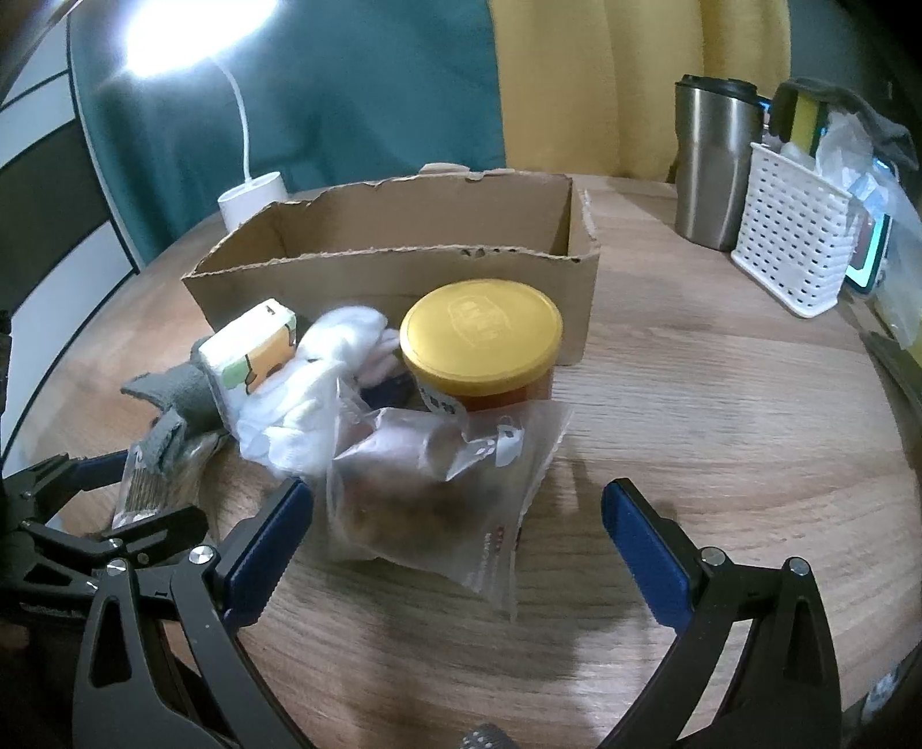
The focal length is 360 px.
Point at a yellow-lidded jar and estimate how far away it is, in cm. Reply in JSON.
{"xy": [478, 344], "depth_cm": 11.6}
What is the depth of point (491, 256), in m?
0.135
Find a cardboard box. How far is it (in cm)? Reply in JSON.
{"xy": [437, 211], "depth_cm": 23.9}
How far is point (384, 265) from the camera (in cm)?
14.6
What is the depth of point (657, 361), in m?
0.173
